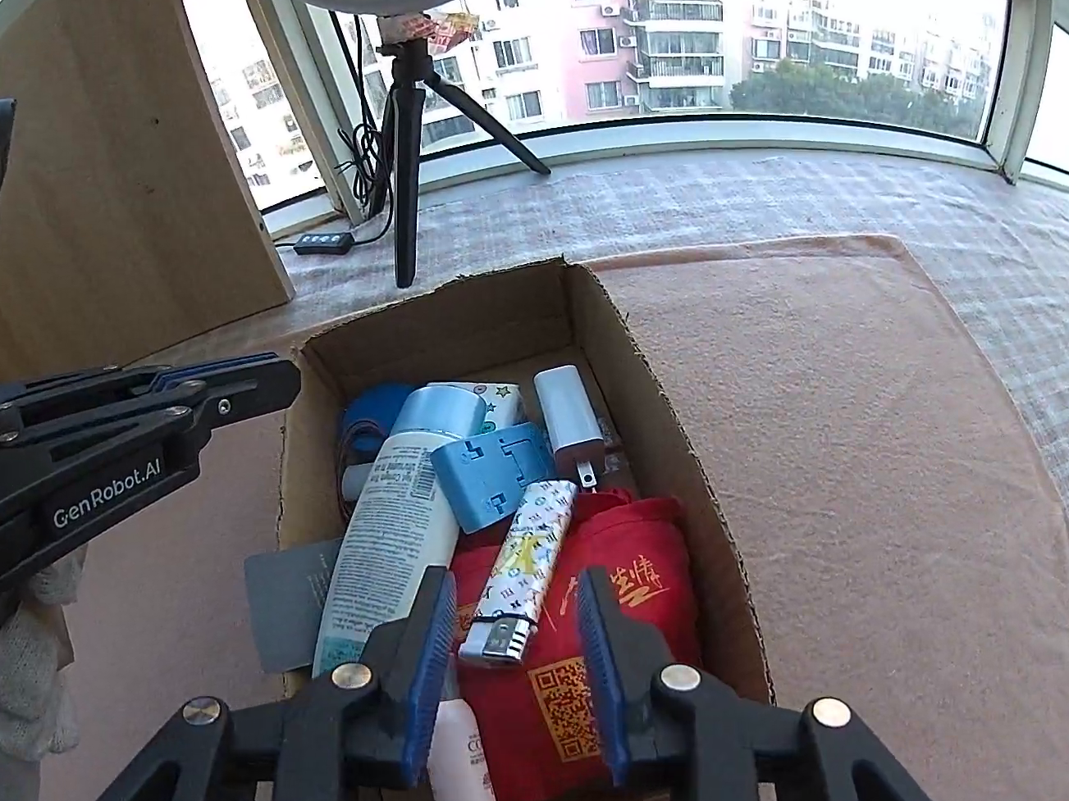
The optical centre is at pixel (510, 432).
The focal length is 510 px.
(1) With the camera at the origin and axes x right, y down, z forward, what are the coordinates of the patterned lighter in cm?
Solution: (0.4, 4.0, 16.8)
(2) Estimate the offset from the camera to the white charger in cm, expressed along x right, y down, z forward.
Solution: (2.5, -1.4, 22.6)
